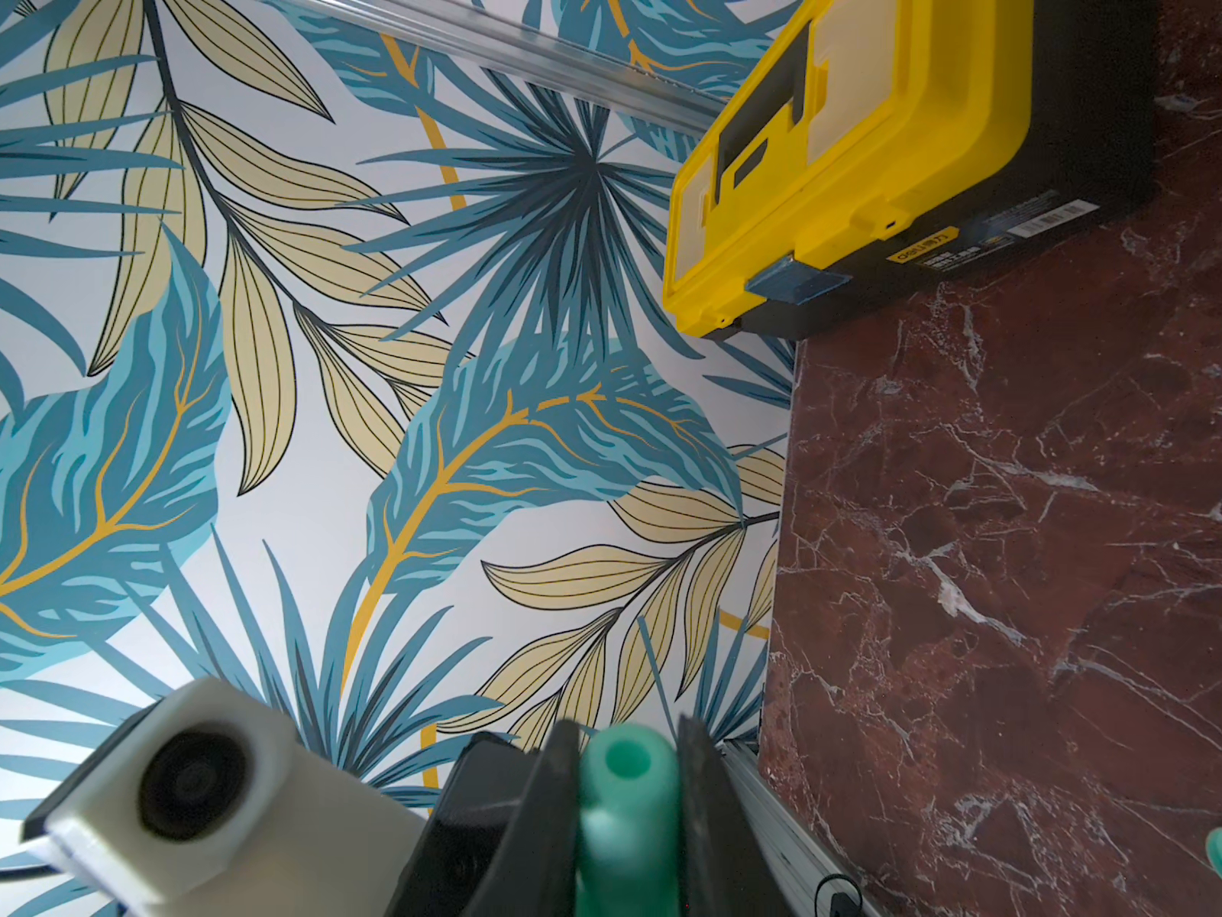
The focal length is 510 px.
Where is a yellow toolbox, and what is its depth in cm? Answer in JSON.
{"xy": [856, 158], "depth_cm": 28.7}
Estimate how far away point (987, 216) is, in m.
0.32
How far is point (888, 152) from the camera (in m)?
0.28
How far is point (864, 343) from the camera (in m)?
0.51
